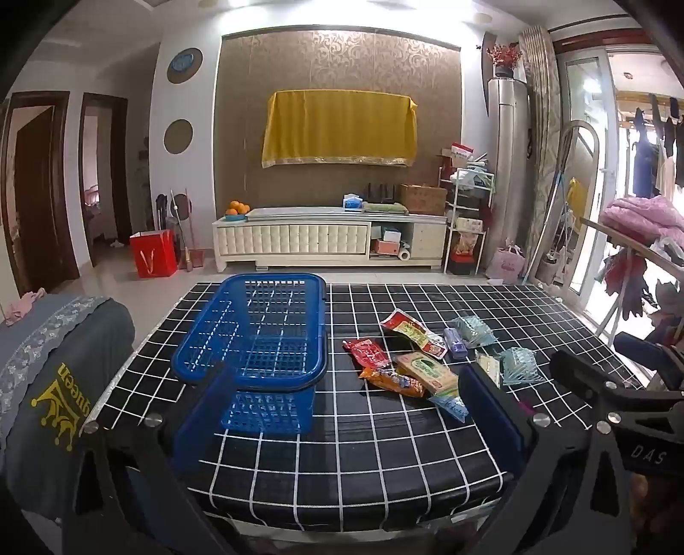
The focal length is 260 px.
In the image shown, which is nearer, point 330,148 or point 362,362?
point 362,362

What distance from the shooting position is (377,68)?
157.8 centimetres

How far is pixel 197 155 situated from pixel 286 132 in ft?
2.607

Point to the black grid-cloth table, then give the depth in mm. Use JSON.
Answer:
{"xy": [385, 448], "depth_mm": 291}

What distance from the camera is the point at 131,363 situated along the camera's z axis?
376 millimetres

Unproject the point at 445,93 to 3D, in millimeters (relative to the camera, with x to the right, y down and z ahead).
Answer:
(859, -1665, 1678)

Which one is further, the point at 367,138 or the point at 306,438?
the point at 367,138

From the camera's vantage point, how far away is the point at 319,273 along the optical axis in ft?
6.172

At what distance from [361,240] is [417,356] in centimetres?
149.2

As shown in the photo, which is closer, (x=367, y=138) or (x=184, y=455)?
(x=184, y=455)

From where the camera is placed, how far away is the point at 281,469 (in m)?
0.255

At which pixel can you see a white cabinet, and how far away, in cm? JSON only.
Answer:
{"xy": [329, 237], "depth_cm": 183.2}

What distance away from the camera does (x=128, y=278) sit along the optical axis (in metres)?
1.712

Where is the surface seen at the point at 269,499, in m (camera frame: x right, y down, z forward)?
(-0.086, 0.242, 0.215)

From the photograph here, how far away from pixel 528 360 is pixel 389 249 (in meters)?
1.587

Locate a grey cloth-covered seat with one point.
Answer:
[56,363]

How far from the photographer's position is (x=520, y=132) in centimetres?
148.8

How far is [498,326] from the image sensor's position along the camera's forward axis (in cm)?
55.1

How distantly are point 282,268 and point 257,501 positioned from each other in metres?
1.783

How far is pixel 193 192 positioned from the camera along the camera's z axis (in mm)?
1873

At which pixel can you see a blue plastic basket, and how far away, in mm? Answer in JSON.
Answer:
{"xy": [257, 329], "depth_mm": 498}
